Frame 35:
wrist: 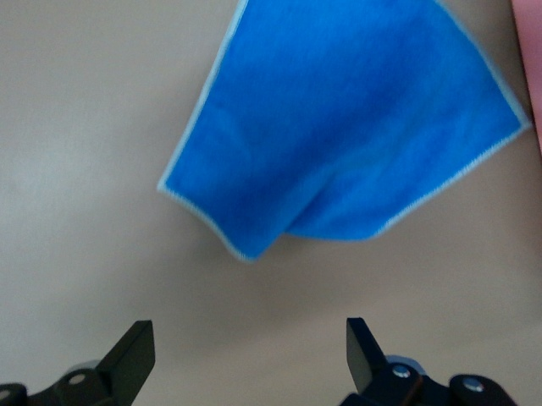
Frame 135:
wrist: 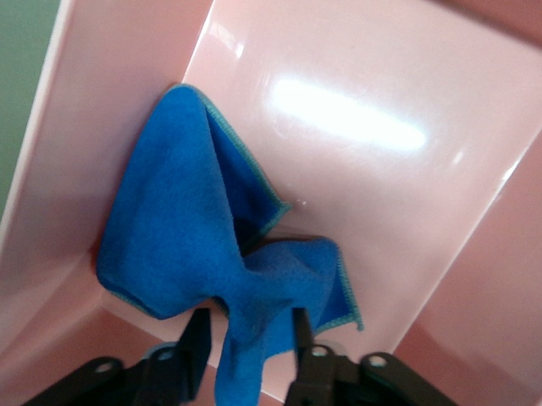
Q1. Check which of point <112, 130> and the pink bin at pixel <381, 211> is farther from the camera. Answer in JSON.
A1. {"estimate": "pink bin at pixel <381, 211>"}

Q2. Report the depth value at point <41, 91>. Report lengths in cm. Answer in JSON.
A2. {"estimate_cm": 13.5}

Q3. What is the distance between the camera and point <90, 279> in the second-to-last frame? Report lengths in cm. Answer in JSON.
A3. {"estimate_cm": 34.3}

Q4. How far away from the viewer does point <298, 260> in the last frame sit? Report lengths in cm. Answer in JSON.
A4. {"estimate_cm": 18.8}

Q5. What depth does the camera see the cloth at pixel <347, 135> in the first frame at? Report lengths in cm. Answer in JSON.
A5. {"estimate_cm": 25.8}

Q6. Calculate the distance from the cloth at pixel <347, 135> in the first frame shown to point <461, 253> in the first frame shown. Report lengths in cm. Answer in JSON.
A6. {"estimate_cm": 15.9}

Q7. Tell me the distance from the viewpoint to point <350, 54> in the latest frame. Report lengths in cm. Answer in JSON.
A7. {"estimate_cm": 20.6}

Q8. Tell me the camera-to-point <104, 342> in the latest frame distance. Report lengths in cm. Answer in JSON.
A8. {"estimate_cm": 23.7}

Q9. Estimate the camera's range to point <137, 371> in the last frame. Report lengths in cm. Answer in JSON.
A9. {"estimate_cm": 11.3}

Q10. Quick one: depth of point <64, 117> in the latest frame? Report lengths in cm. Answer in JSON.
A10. {"estimate_cm": 15.0}

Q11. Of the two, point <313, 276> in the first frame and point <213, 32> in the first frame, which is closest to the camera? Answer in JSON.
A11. {"estimate": "point <213, 32> in the first frame"}

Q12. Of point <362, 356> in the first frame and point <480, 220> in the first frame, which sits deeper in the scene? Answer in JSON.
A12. {"estimate": "point <480, 220> in the first frame"}

